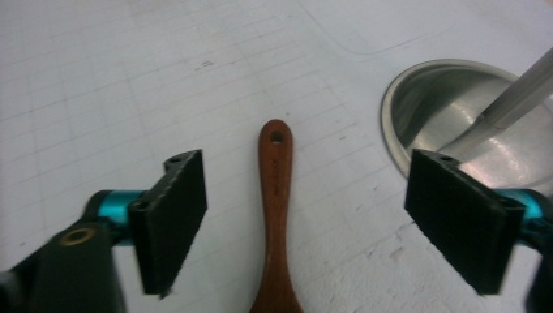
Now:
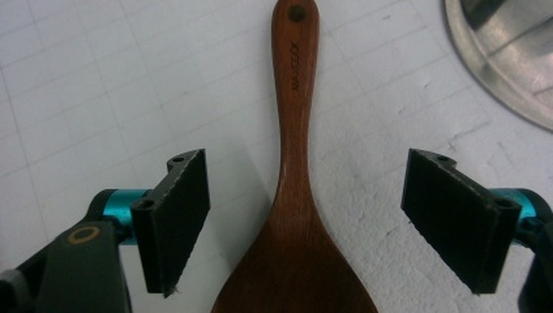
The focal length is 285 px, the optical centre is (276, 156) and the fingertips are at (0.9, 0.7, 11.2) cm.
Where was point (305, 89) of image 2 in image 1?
[284, 193]
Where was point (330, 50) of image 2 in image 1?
[302, 161]
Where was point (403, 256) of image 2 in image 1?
out of view
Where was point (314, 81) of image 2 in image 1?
[291, 186]
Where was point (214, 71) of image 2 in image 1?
[213, 177]
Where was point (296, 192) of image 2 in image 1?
[278, 276]
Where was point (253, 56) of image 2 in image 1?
[243, 166]
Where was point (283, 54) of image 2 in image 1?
[267, 167]
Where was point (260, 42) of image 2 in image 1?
[248, 156]
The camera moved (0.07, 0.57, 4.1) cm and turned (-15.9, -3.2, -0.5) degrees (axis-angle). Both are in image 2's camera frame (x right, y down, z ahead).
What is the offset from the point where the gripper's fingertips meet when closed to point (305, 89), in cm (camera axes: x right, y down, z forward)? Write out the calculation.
In image 1: (284, 193)
Lens distortion: small, but there's too little parallax to triangulate reliably
Depth by eye ≈ 13.0 cm
Right of the camera = (x - centre x) · depth / focal length = (305 - 276) · 13.0 / 285 = 1.3 cm
Down from the camera = (y - centre y) · depth / focal length = (89 - 156) · 13.0 / 285 = -3.1 cm
From the fingertips = (right, down, depth) - fingertips = (1.3, -3.1, 13.0) - (0.9, 0.7, 11.2) = (0.4, -3.8, 1.8) cm
Is that point where the fingertips would close? no
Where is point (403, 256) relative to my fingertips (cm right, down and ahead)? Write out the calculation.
In image 1: out of view, so can't triangulate
Depth by eye ≈ 12.5 cm
Right of the camera = (x - centre x) · depth / focal length = (403 - 276) · 12.5 / 285 = 5.6 cm
Down from the camera = (y - centre y) · depth / focal length = (256 - 156) · 12.5 / 285 = 4.4 cm
From the fingertips = (right, down, depth) - fingertips = (5.6, 4.4, 12.5) - (0.9, 0.7, 11.2) = (4.7, 3.7, 1.3) cm
Is that point where the fingertips would close? no
